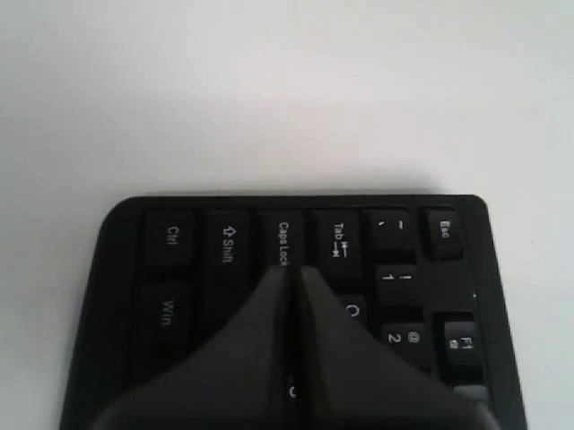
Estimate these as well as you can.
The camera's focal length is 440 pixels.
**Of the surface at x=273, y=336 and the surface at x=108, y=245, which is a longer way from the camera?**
The surface at x=108, y=245.

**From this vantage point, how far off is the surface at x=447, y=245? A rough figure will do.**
About 15 centimeters.

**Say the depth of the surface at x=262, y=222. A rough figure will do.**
About 15 centimeters.

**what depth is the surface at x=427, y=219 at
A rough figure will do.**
About 16 centimeters.

